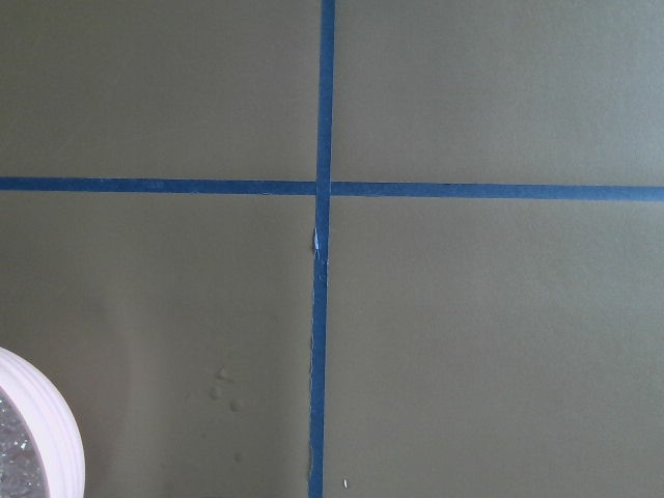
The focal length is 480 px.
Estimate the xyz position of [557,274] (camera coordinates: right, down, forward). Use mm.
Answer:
(159, 19, 339)

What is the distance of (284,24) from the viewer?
1.152ft

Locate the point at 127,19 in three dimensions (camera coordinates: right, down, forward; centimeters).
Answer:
(-15.3, -16.9, 35.4)

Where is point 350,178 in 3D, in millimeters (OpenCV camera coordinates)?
(12, -49, 346)

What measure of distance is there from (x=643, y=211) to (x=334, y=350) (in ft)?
0.790

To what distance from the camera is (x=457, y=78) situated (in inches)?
13.64

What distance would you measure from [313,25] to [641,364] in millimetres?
337

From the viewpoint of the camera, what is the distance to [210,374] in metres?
0.342

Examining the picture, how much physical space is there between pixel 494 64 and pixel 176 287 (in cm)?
28.0

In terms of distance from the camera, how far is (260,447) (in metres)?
0.339

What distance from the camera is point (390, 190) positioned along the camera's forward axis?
345 millimetres

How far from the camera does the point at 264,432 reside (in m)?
0.339

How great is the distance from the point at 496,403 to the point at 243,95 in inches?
11.20

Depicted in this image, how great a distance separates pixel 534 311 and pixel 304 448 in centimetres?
18.9

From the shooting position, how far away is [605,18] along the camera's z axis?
0.345 meters

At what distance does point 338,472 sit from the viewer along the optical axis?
0.337 m

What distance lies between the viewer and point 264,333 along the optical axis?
0.342 meters

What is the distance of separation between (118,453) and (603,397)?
34.4 cm
